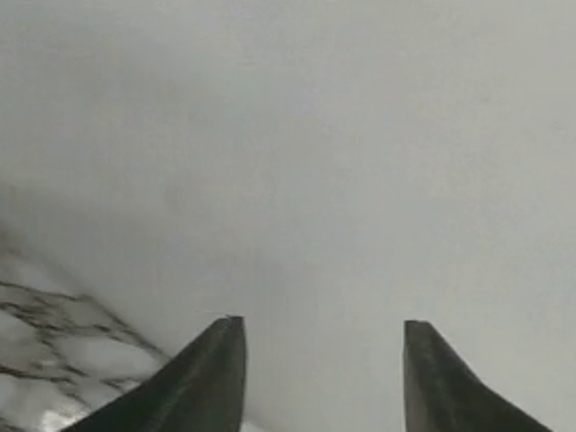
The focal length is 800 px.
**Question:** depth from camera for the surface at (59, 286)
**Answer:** approximately 20.5 cm

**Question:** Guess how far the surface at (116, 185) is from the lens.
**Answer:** approximately 20.5 cm

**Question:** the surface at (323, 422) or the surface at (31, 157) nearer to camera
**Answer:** the surface at (31, 157)

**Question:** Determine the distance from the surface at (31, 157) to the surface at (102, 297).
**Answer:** approximately 4.0 cm

